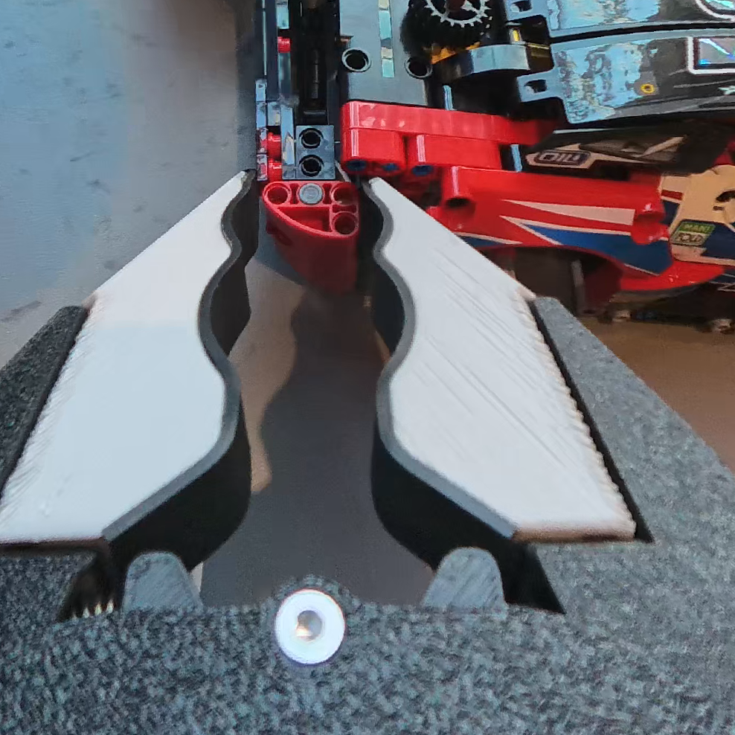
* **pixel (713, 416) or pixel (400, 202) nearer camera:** pixel (400, 202)
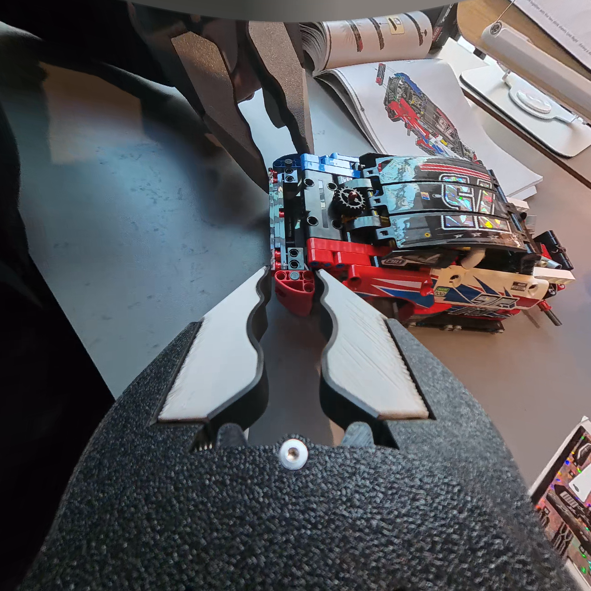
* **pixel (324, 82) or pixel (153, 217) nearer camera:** pixel (153, 217)
